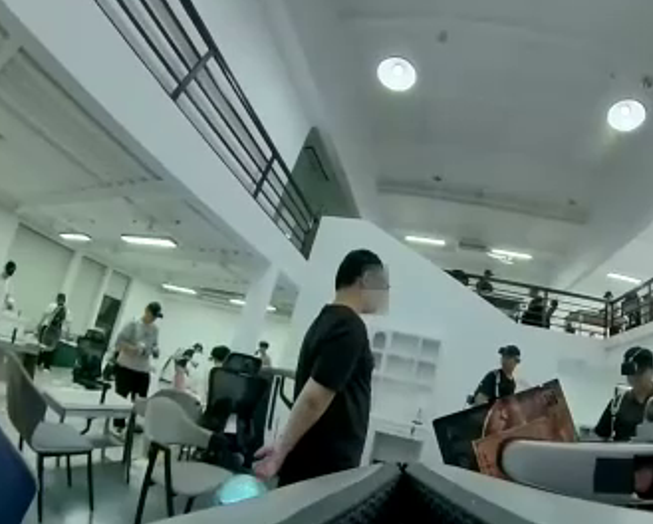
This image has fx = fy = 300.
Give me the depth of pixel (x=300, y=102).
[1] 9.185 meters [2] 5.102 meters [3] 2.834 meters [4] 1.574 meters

2

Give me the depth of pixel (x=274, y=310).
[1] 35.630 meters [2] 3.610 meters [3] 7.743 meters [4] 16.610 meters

3

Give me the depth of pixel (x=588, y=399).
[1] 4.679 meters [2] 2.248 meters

1

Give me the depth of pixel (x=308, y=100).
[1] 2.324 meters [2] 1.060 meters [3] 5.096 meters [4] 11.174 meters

3

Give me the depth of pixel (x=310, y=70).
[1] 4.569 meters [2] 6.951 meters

1

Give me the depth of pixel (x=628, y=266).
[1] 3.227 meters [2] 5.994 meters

2

